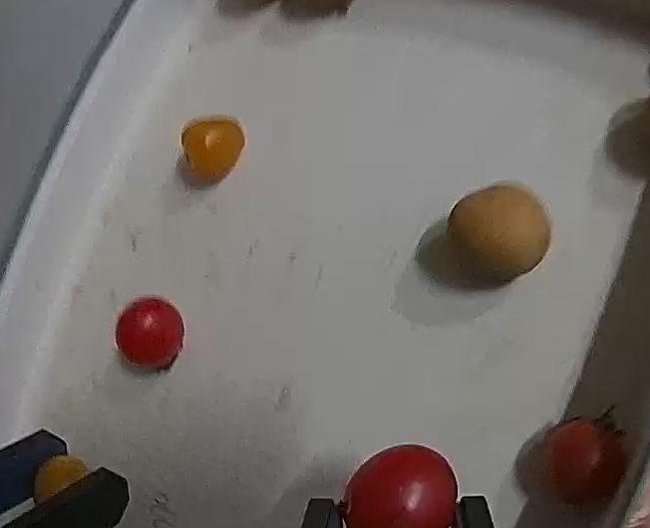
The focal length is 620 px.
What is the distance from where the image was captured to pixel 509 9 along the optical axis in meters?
0.185

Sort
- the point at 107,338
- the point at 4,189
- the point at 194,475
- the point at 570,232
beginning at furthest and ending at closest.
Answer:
1. the point at 4,189
2. the point at 107,338
3. the point at 194,475
4. the point at 570,232

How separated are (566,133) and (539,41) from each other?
0.114 feet

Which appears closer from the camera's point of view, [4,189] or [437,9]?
[437,9]

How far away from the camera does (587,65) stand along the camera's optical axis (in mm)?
170

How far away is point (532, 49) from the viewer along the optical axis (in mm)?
178

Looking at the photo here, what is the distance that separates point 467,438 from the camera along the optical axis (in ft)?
0.511

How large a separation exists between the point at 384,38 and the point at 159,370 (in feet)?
0.439

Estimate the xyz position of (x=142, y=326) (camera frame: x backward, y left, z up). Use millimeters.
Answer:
(-181, 56, -18)

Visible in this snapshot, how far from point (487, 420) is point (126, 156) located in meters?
0.167

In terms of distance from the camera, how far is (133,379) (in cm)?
20.2

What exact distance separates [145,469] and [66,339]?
0.208ft

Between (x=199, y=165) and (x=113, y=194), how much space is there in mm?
51

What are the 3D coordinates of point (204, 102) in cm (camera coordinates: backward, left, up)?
(-22.2, 4.5, 6.1)

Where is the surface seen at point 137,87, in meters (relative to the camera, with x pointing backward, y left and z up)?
(-0.233, 0.076, 0.073)

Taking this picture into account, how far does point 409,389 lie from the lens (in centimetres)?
16.5

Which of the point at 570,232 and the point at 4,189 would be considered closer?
the point at 570,232

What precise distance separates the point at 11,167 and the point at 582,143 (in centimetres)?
125.0

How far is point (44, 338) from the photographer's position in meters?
0.227

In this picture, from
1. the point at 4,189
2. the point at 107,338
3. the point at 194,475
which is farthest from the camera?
the point at 4,189

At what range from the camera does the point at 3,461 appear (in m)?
0.157

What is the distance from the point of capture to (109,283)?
218 mm

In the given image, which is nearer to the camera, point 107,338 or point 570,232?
point 570,232
